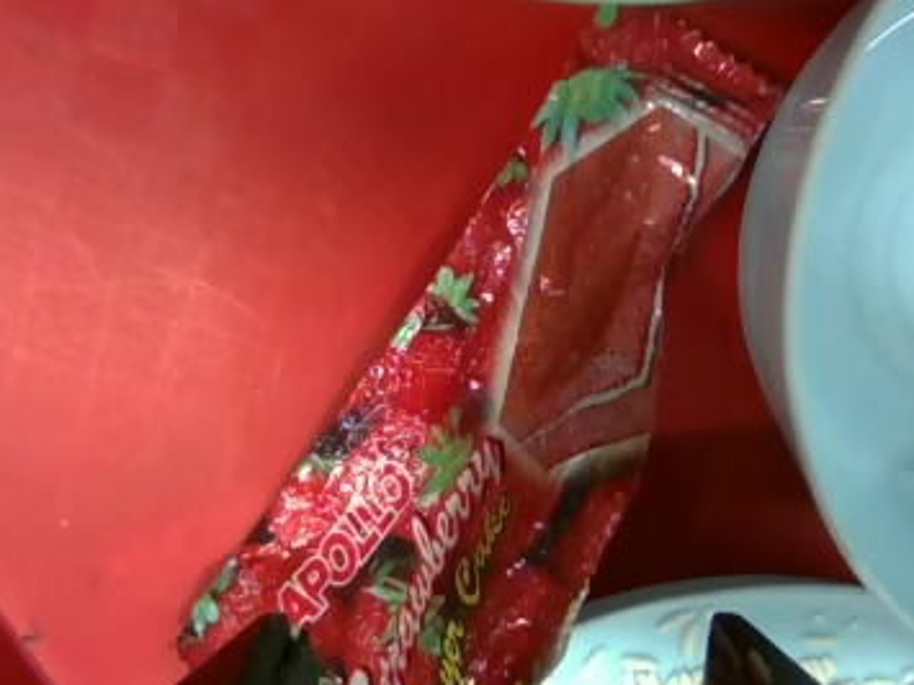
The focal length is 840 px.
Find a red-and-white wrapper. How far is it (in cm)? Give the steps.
Pixel: (423, 549)
Endpoints: (390, 349), (624, 509)
Span in pixels = sqrt((624 - 390)^2 + (509 - 349)^2) = 283 px
Actual span ≈ 4.7 cm
Depth = focal length * actual span / span in pixels = 840 * 4.7 / 283 = 14.0 cm
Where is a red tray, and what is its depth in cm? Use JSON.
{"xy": [104, 127], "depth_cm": 13.2}
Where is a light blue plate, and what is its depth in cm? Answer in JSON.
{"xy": [642, 627], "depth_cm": 15.2}
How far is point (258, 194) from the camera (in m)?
0.14
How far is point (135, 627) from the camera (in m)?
0.15
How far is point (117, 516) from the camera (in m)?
0.15
